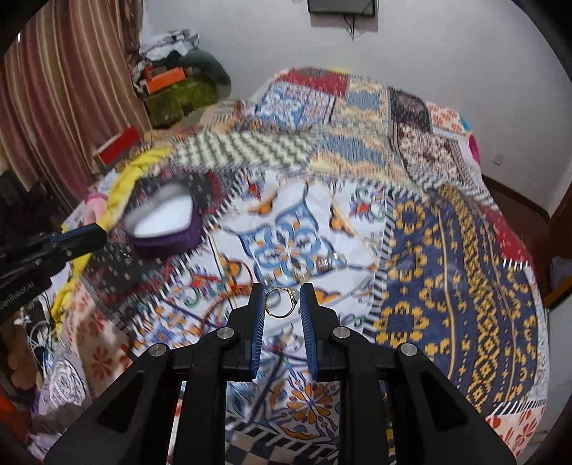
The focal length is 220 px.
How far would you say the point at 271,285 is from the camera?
0.670 ft

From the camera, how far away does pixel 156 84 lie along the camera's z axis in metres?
1.066

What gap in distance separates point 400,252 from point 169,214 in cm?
26.4

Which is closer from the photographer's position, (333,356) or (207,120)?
(333,356)

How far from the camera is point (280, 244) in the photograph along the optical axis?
0.238m

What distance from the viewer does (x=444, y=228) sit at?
18.3cm

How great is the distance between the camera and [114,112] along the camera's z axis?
1.164m

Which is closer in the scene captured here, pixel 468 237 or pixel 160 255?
pixel 468 237

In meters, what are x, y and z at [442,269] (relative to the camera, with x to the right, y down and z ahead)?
(0.146, 0.029, 0.156)

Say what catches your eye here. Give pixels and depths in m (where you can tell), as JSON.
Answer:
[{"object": "gold ring", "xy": [281, 303]}, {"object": "bed", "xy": [446, 250], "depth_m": 0.164}]

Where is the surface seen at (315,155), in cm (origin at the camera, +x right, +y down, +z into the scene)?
(5.4, -11.8, 30.3)

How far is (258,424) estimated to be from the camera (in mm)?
111

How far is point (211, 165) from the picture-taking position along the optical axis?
1.082ft

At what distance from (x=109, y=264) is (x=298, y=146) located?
0.325 m

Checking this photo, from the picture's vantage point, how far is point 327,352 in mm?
70

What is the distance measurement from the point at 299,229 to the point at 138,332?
0.656 ft

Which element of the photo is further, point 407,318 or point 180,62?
point 180,62

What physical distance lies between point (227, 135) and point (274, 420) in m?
0.426
